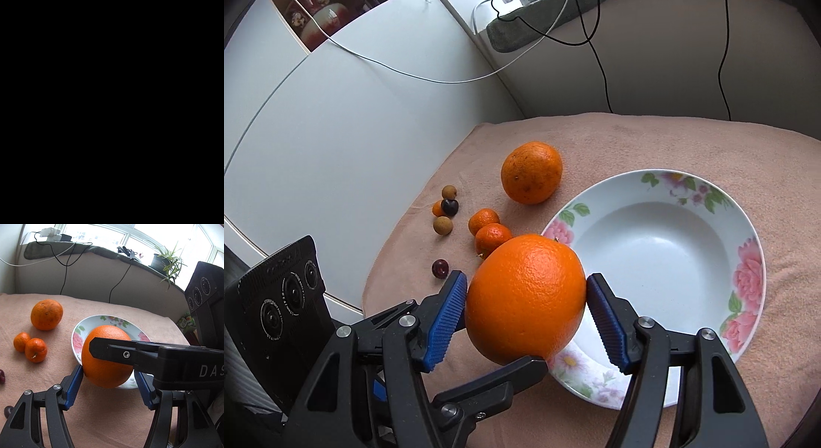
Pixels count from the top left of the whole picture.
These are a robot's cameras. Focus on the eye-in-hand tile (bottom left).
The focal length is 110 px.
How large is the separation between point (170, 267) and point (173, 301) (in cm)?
28.3

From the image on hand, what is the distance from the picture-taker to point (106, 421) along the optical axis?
0.119m

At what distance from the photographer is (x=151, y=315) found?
0.438m

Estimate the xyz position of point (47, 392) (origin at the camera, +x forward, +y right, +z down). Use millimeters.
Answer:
(62, -49, 43)

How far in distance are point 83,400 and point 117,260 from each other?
496 mm

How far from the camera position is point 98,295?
0.475 m

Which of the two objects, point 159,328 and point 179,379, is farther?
point 159,328

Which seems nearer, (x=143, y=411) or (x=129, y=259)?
(x=143, y=411)

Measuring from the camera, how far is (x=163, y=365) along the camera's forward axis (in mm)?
39

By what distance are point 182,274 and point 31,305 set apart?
1.794 metres

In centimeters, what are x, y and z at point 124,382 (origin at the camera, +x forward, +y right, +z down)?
(10.4, 1.3, 4.8)

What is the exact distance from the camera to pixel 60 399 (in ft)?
0.201

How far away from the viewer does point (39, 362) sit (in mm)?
146

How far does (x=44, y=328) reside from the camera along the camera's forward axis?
0.590 ft

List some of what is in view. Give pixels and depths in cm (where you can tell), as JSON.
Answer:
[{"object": "white flowered bowl", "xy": [93, 321], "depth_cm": 23.3}, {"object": "pink cloth", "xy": [25, 387]}, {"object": "dark cherry", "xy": [0, 376]}]

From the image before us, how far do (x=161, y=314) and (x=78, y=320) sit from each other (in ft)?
2.045

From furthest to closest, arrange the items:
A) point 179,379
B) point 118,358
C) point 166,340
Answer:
point 166,340, point 118,358, point 179,379

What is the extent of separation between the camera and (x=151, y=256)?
38.44 inches
